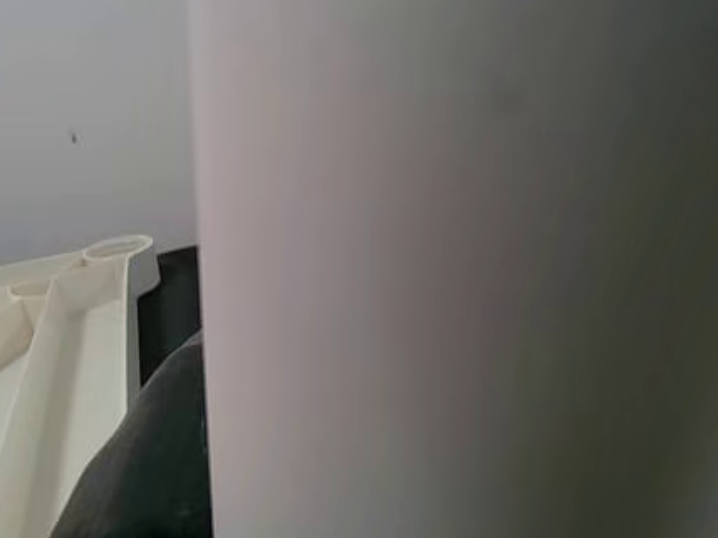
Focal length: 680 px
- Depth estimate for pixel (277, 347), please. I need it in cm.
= 5.4
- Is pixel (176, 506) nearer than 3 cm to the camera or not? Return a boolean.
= False
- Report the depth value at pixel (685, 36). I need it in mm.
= 43
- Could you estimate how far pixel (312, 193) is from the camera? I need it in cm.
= 4.8
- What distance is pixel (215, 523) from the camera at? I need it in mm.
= 60
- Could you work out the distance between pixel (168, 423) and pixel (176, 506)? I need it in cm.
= 0.9
